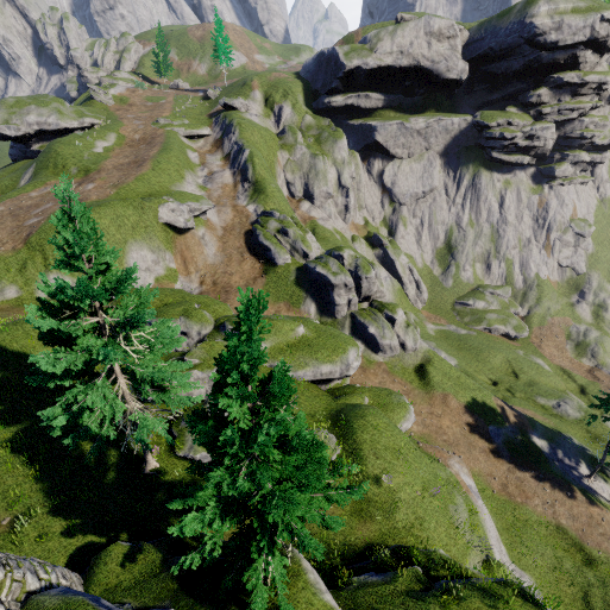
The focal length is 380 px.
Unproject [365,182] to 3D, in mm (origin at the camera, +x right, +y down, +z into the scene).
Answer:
(10361, -20366, 65543)

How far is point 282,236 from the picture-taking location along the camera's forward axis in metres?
41.7

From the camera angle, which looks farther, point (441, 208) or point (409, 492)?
point (441, 208)

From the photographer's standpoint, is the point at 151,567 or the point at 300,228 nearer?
the point at 151,567

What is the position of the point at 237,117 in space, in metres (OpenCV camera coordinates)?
(-9.62, -26.83, 57.63)

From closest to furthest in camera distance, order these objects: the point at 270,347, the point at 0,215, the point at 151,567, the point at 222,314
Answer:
the point at 151,567 < the point at 270,347 < the point at 222,314 < the point at 0,215

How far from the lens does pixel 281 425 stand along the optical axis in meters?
7.66

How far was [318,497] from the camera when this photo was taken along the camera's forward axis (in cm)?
1057

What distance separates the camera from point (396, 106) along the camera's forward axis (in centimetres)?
6617

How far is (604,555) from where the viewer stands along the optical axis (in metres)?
24.0

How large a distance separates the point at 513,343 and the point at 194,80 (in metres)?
78.9

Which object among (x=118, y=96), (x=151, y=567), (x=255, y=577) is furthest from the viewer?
(x=118, y=96)

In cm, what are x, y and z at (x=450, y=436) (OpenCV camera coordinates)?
(1215, 1107, 3055)

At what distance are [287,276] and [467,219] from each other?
4142cm

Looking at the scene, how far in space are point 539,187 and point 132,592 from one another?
77.4 m

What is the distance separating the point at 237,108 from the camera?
61302 millimetres

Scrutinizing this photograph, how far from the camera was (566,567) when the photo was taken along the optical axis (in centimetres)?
2302

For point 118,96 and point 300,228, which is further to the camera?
point 118,96

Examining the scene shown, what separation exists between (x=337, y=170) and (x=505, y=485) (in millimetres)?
47418

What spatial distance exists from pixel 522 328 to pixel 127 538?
58.5m

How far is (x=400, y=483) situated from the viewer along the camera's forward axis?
55.7ft

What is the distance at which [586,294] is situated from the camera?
6441 cm

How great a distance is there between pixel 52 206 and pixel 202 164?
64.4 feet
